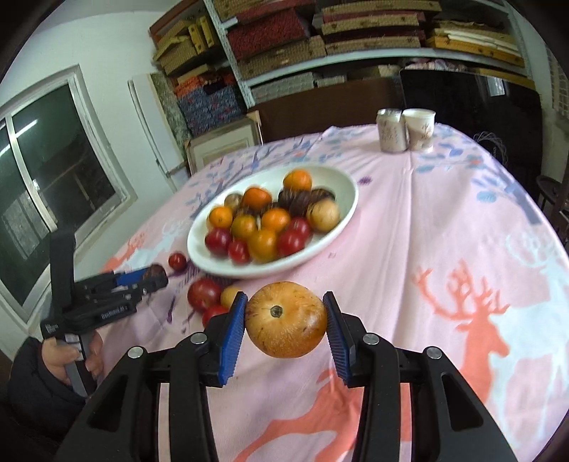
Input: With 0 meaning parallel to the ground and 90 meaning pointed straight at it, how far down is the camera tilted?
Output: About 34°
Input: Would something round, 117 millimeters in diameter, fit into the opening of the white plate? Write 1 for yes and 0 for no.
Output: 1
